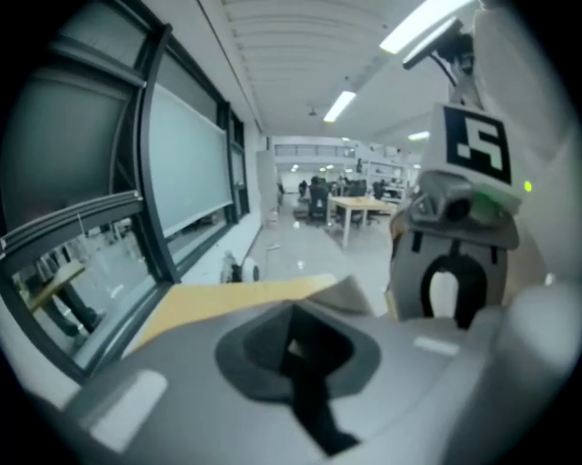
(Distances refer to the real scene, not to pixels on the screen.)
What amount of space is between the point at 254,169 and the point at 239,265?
238.4cm

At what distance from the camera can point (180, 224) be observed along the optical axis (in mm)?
1081

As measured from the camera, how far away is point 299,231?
2876mm

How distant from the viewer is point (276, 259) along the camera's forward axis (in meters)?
1.887

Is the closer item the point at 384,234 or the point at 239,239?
the point at 239,239

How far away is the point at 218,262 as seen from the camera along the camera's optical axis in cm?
123.1

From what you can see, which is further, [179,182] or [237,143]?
[237,143]

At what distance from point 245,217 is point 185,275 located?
6.197 feet

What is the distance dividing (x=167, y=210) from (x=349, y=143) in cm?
541.1

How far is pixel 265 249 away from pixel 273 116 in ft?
9.949

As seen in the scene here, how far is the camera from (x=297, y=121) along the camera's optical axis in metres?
2.896

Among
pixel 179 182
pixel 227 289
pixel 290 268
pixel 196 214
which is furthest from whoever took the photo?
pixel 290 268

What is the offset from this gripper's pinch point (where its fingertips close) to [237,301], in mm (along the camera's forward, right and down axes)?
(272, -179, 160)

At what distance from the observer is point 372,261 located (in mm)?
1764

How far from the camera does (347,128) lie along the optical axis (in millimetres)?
3160

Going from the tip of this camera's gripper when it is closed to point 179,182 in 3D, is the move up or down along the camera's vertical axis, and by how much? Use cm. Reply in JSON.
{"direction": "up", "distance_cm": 53.5}

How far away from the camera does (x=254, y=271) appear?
1.230 m

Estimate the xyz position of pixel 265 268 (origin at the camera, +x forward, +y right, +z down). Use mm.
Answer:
(1689, -357, 457)

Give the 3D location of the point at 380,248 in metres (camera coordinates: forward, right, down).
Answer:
(2.095, 1.485, 0.271)

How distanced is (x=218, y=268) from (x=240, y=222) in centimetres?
145.1

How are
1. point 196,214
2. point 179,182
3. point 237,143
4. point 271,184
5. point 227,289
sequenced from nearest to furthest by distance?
1. point 227,289
2. point 179,182
3. point 196,214
4. point 237,143
5. point 271,184

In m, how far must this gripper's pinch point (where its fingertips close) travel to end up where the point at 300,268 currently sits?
1.621

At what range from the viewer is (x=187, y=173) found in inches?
45.03

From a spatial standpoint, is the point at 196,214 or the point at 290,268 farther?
the point at 290,268

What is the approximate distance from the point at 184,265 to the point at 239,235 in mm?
950

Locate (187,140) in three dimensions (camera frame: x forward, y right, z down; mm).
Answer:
(1046, -1089, -957)

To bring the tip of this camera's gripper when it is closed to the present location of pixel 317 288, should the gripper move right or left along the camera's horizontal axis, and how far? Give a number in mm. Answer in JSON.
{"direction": "right", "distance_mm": 73}
